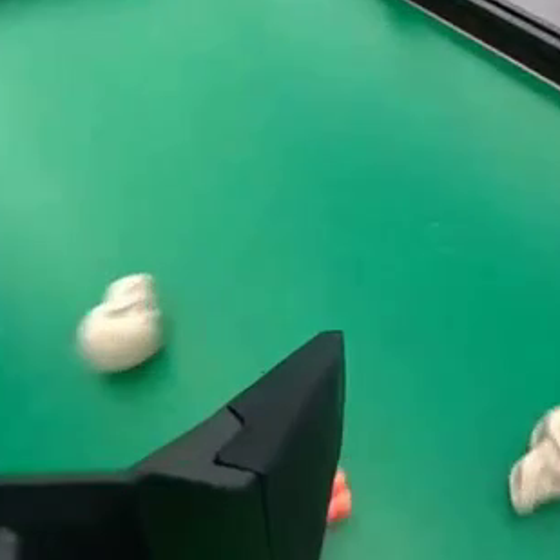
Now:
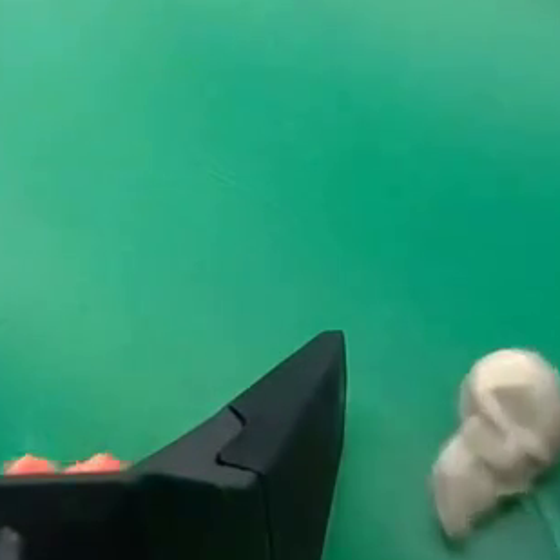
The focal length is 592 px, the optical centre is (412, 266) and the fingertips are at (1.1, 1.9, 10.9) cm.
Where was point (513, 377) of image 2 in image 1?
out of view
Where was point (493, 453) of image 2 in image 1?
[554, 463]
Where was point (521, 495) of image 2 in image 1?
out of view
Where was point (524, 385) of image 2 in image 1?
out of view
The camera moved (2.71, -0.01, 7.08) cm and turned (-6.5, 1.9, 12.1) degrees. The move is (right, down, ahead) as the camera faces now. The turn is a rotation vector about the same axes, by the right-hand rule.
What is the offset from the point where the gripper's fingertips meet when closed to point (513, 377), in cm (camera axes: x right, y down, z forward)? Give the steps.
Same point in image 1: out of view, so can't triangulate
Depth by eye ≈ 11.1 cm
Right of the camera = (x - centre x) * depth / focal length = (513 - 412) * 11.1 / 592 = 1.9 cm
Down from the camera = (y - centre y) * depth / focal length = (377 - 266) * 11.1 / 592 = 2.1 cm
Offset = (right, down, depth) - fingertips = (1.9, 2.1, 11.1) - (1.1, 1.9, 10.9) = (0.8, 0.2, 0.2) cm
Between the fingers? yes
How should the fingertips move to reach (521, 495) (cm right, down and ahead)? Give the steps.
Same point in image 1: out of view, so can't triangulate
Depth by eye ≈ 10.8 cm
Right of the camera = (x - centre x) * depth / focal length = (521 - 412) * 10.8 / 592 = 2.0 cm
Down from the camera = (y - centre y) * depth / focal length = (495 - 266) * 10.8 / 592 = 4.2 cm
Offset = (right, down, depth) - fingertips = (2.0, 4.2, 10.8) - (1.1, 1.9, 10.9) = (0.9, 2.3, -0.1) cm
Between the fingers? no
